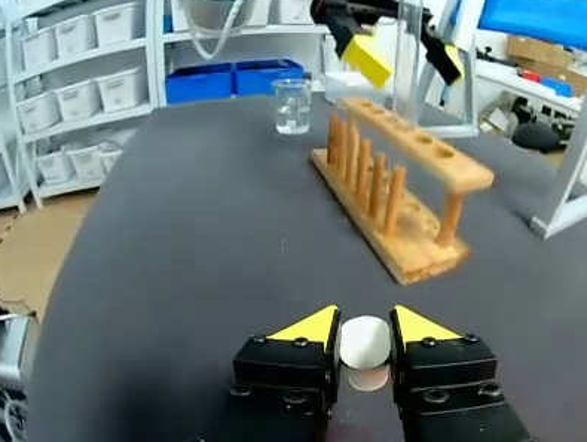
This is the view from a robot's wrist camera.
The surface at column 558, row 128 closer than 170 inches to the lens?
A. Yes
B. No
A.
Estimate the real-world distance between the surface at column 205, row 134 and the surface at column 349, row 271.
A. 15.6 inches
B. 24.2 inches
A.
How far does the camera sit from the surface at column 165, row 55?
A. 66.5 inches
B. 42.6 inches
A.
I want to know how far the surface at column 317, row 154 is from the camera.
A. 49.2 inches
B. 87.0 inches
C. 15.8 inches
D. 27.9 inches
C.
Which is further off, the surface at column 584, row 277 or the surface at column 281, row 70?
A. the surface at column 281, row 70
B. the surface at column 584, row 277
A.
Along the viewing direction, how far away is the surface at column 349, row 271?
A. 4.6 inches
B. 9.5 inches
B.
What depth does the camera see the surface at column 205, row 134 at?
A. 20.7 inches
B. 43.2 inches
A.
What's the spatial distance between the surface at column 317, row 154 and the surface at column 165, row 55?
A. 39.1 inches
B. 71.7 inches
C. 131.4 inches
D. 241.0 inches
B.
